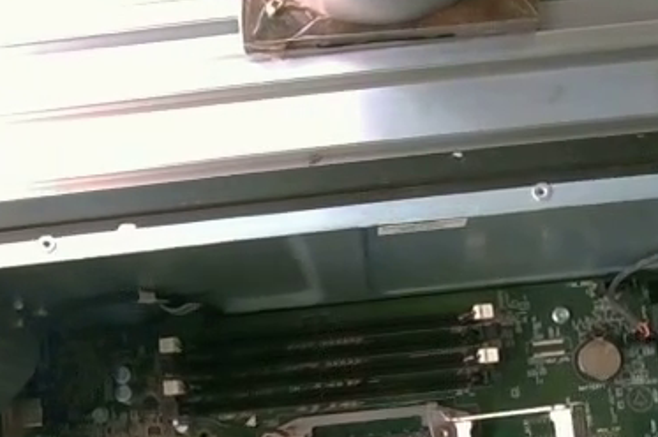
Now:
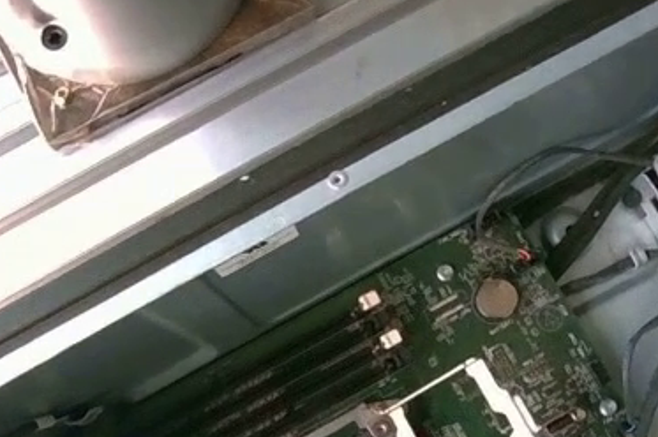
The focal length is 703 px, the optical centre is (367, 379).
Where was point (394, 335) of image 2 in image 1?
[492, 353]
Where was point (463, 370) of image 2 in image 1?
[545, 413]
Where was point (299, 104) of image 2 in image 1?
[487, 103]
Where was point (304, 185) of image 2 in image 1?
[507, 184]
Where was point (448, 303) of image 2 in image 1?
[552, 345]
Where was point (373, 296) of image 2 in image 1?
[488, 309]
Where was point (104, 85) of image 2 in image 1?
[317, 12]
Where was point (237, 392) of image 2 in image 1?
[323, 343]
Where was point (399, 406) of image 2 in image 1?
[468, 420]
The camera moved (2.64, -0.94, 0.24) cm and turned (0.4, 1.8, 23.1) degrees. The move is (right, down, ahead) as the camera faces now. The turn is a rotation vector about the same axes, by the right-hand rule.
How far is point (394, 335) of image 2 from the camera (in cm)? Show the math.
Match in image 1: (492, 353)
Lens distortion: small
Corrected for the turn = (492, 353) rotated by (-0.4, -1.8, -23.1) degrees = (451, 316)
Parallax in x = 451 - 394 = 57 px
Pixels from centre = 451 - 367 = 84 px
Depth = (focal length * move right - pixels from centre * move ahead) / parallax = (703 * 2.64 - 84 * 0.24) / 57 = (1855.92 - 20.16) / 57 = 1835.76 / 57 = 32.2 cm
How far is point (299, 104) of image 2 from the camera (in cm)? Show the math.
Match in image 1: (487, 103)
Lens distortion: small
Corrected for the turn = (487, 103) rotated by (-0.4, -1.8, -23.1) degrees = (349, 89)
Parallax in x = 349 - 299 = 50 px
Pixels from centre = 349 - 367 = -18 px
Depth = (focal length * move right - pixels from centre * move ahead) / parallax = (703 * 2.64 - (-18) * 0.24) / 50 = (1855.92 - (-4.32)) / 50 = 1860.24 / 50 = 37.2 cm
